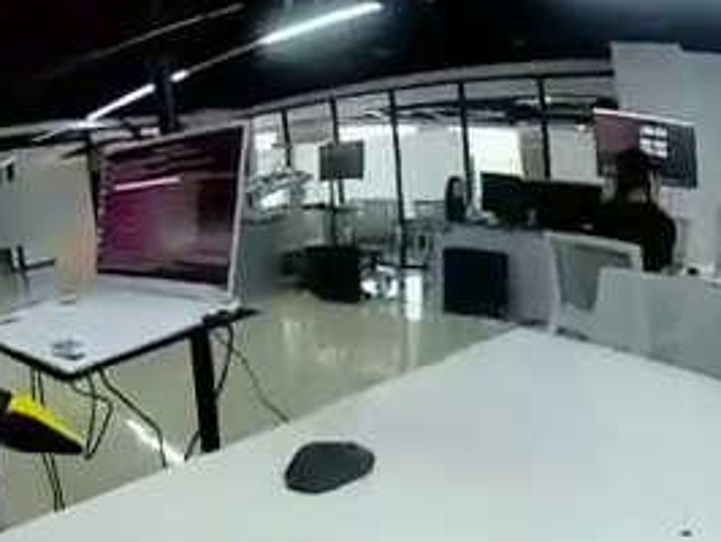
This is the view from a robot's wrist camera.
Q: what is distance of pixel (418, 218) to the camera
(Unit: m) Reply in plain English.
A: The camera is separated from pixel (418, 218) by 5.273 meters.
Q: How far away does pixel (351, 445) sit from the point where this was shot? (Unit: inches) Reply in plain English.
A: From the viewpoint of this photo, pixel (351, 445) is 23.6 inches away.
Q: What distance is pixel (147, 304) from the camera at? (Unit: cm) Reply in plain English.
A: The camera is separated from pixel (147, 304) by 75.2 centimeters.
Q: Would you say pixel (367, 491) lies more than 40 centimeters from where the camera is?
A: yes
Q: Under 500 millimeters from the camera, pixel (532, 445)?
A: no
